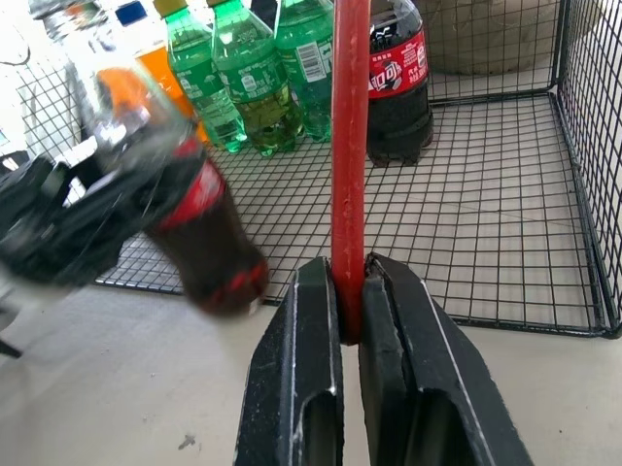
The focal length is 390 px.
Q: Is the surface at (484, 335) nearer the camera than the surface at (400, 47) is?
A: Yes.
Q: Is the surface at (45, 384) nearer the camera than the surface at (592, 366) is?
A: No.
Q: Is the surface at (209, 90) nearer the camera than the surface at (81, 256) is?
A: No.
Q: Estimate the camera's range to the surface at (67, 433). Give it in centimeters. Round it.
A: 22
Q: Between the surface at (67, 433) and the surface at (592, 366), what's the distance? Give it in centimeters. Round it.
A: 27
